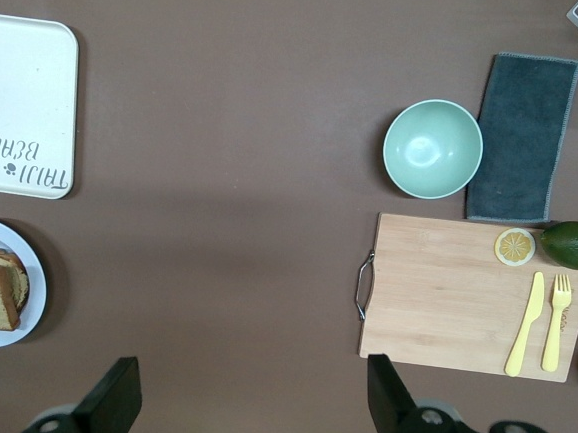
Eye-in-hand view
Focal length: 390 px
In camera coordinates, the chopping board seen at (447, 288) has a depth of 598 mm.
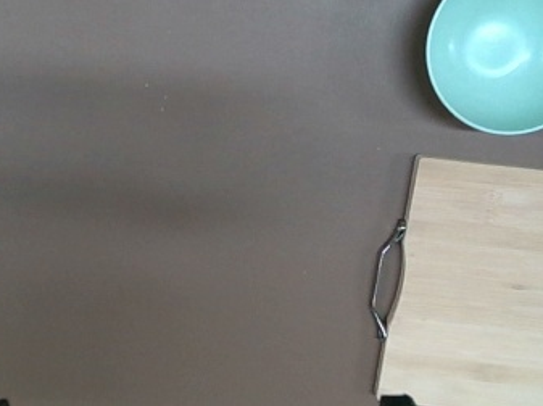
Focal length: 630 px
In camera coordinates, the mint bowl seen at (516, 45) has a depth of 512 mm.
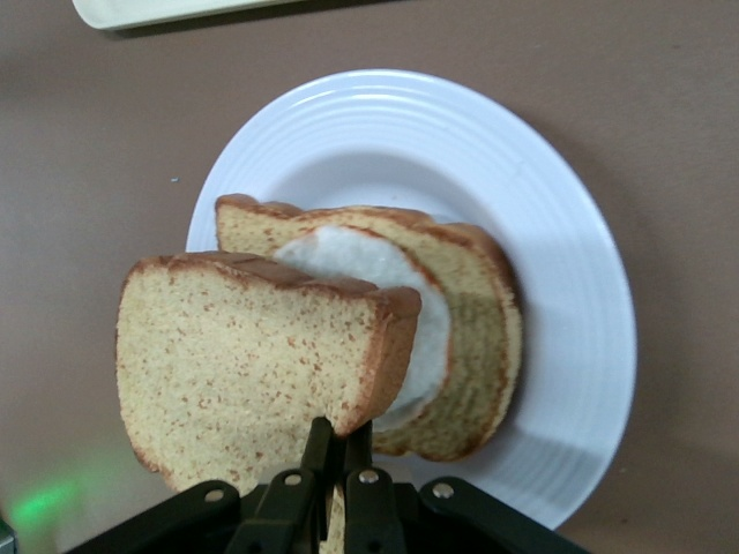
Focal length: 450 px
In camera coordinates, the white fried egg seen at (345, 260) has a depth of 179 mm.
